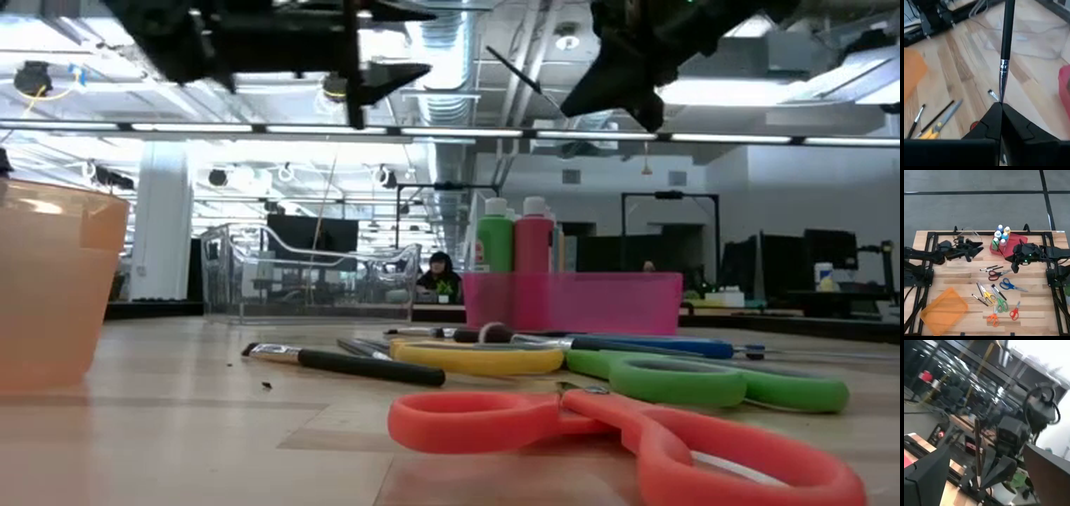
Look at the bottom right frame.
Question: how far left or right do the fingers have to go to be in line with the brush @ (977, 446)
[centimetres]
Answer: Left: 0.9 centimetres.

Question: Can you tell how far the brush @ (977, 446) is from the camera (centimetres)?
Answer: 30.7 centimetres.

